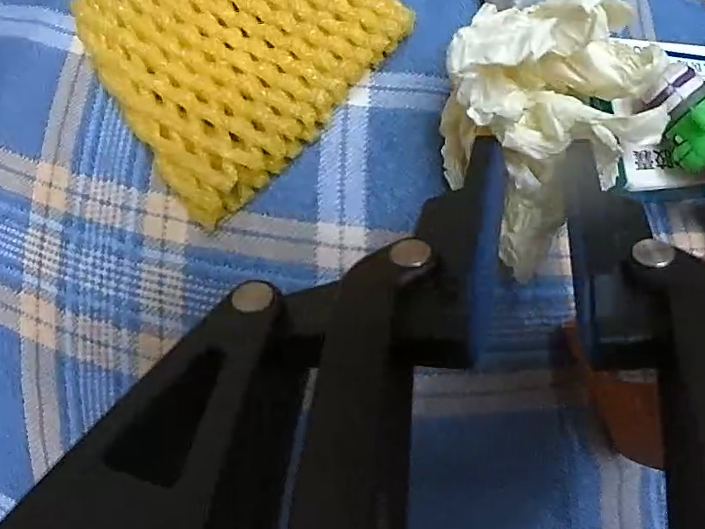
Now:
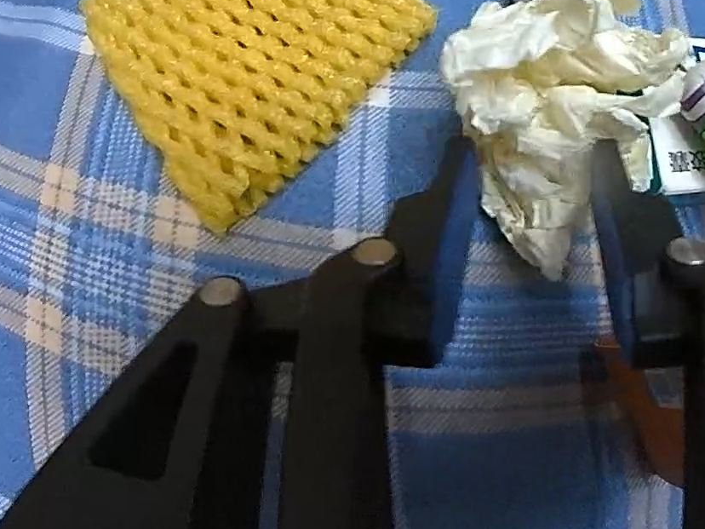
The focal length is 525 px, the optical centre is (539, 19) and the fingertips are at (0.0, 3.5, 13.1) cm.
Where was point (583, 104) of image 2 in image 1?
[566, 110]
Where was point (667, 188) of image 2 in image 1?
[631, 185]
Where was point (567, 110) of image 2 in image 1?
[550, 113]
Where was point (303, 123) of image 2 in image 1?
[288, 121]
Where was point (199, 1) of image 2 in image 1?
[187, 3]
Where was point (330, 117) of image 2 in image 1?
[314, 115]
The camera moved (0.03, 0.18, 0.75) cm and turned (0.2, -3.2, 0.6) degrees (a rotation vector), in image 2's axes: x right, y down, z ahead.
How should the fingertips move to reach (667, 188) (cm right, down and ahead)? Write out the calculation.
In image 1: (631, 185)
Lens distortion: small
Corrected for the turn = (631, 185) rotated by (-0.2, 3.2, -0.6) degrees = (663, 188)
Disparity in x = 663 - 667 = -4 px, too small to triangulate
Estimated depth ≈ 12.7 cm
Right of the camera ≈ 3.3 cm
Down from the camera ≈ 4.3 cm
Offset = (right, down, depth) - fingertips = (3.3, 4.3, 12.7) - (0.0, 3.5, 13.1) = (3.3, 0.8, -0.4) cm
If I closed now, would that point be between the fingertips? maybe
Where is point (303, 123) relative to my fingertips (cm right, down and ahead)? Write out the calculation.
In image 1: (288, 121)
Lens distortion: too large to triangulate
Estimated depth ≈ 11.3 cm
Right of the camera ≈ -5.6 cm
Down from the camera ≈ 2.4 cm
Offset = (right, down, depth) - fingertips = (-5.6, 2.4, 11.3) - (0.0, 3.5, 13.1) = (-5.6, -1.1, -1.8) cm
If I closed now, would that point be between the fingertips? no
